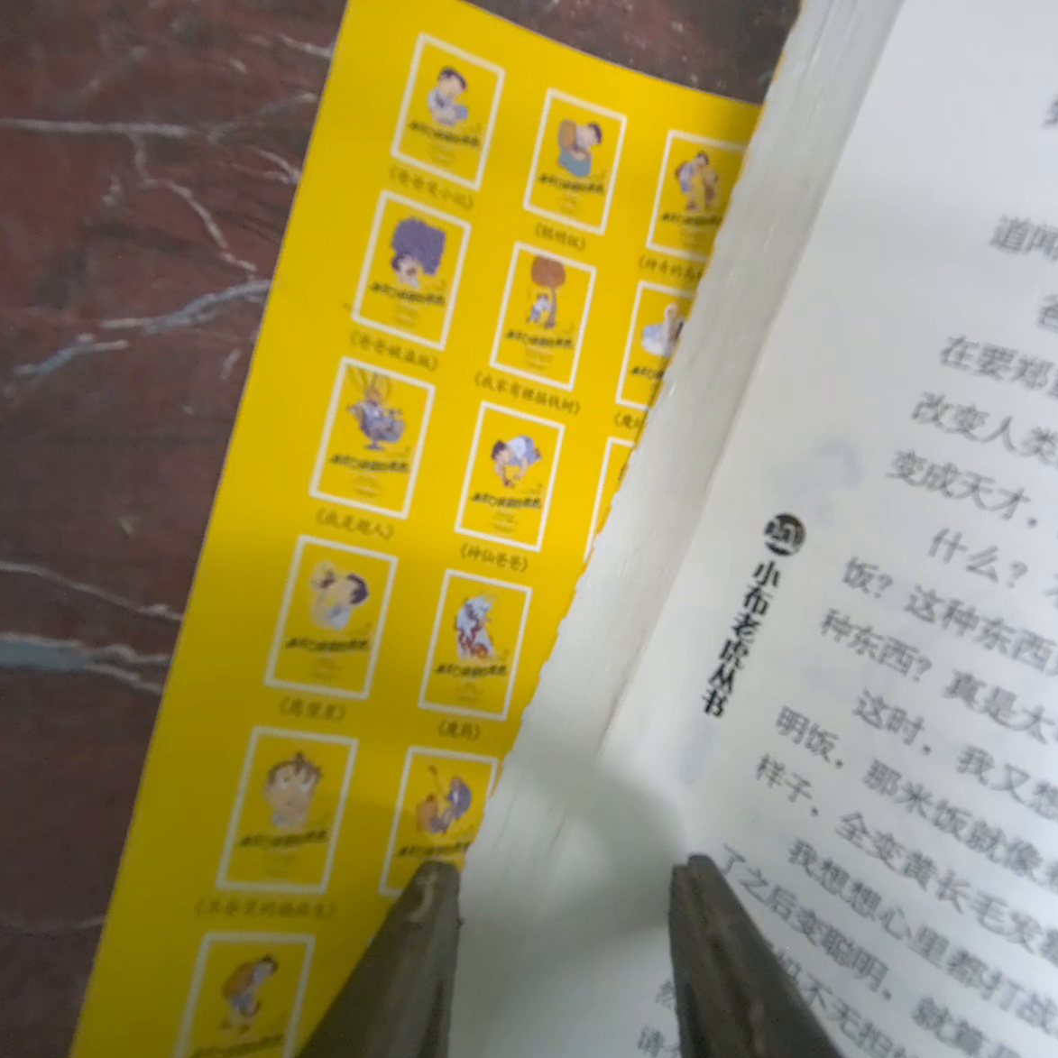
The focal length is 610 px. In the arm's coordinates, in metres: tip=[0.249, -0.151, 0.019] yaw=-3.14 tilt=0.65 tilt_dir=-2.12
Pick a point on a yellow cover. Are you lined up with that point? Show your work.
Yellow cover: pixel (354, 467)
Spot straight below the gripper: (558, 879)
Gap right in the image ≈ -0.031 m
Gap up in the image ≈ 0.061 m
Image right, in the arm's axes = (cos(yaw), sin(yaw)) = (cos(-3.14), sin(-3.14)) = (-1.000, -0.002)
Image up, in the arm's axes = (-sin(yaw), cos(yaw)) = (0.002, -1.000)
Move = gap right · image right + gap up · image up = -0.031 · (-1.000, -0.002) + 0.061 · (0.002, -1.000) = (0.031, -0.061) m
Goal = tip + move = (0.249, -0.151) + (0.031, -0.061) = (0.280, -0.212) m
Distance to move = √(0.031² + (-0.061)²) = 0.068 m
Lined up (within 0.02 m)? 0.068 ≥ 0.02, so no
